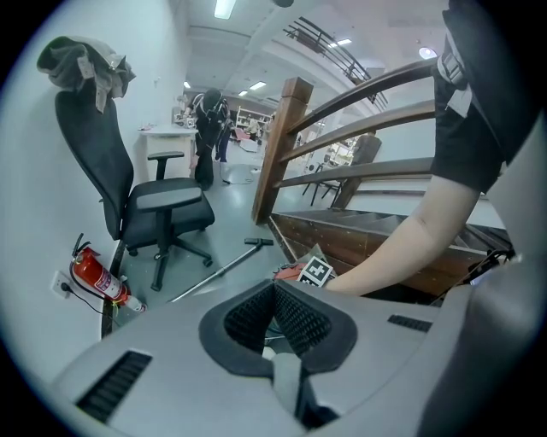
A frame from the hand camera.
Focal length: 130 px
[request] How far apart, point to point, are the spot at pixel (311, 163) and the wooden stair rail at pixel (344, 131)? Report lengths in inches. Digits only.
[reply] 131.1
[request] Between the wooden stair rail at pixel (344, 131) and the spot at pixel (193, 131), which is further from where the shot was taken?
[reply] spot at pixel (193, 131)
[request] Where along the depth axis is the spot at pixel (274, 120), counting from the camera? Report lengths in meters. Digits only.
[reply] 0.873
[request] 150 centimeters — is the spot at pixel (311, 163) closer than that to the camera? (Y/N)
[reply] N.
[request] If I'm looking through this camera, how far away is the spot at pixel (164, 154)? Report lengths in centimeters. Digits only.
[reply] 66.6
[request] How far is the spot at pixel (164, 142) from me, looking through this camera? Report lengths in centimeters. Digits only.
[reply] 80.4
